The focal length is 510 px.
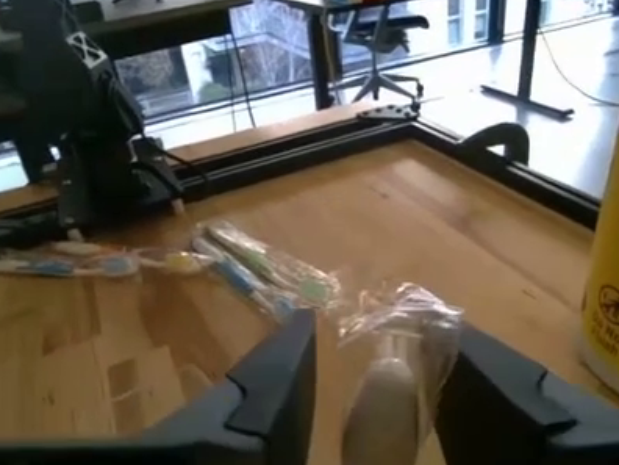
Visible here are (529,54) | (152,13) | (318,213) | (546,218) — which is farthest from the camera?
(529,54)

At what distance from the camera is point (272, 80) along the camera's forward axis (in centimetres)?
345.3

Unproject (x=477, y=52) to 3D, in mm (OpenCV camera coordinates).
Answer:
(1262, -1349, 3761)

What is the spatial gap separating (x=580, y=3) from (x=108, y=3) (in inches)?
163.59

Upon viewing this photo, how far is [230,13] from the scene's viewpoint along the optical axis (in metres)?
1.023

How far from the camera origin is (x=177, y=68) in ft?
10.868

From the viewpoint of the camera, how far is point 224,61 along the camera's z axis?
3.372 metres

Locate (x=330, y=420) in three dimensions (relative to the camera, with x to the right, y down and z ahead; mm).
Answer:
(13, 112, 302)

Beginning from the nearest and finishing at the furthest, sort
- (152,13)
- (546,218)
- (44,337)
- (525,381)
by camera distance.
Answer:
(525,381), (44,337), (546,218), (152,13)

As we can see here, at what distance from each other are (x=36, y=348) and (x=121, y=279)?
90mm

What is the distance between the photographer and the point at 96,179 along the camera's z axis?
1.748 feet

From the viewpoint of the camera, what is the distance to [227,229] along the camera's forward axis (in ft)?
1.659

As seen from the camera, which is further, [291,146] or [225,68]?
[225,68]

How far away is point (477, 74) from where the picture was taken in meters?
3.492

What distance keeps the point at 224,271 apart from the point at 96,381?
0.136 metres

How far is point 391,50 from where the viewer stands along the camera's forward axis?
122.31 inches

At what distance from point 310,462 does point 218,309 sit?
158 millimetres

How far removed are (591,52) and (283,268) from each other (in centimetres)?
416.8

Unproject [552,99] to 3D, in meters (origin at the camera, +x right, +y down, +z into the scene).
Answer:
(1.534, -0.839, 3.139)

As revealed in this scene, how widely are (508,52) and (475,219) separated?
3.752m

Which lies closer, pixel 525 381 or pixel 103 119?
pixel 525 381

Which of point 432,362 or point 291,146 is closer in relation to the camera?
point 432,362

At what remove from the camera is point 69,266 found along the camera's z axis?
476 millimetres
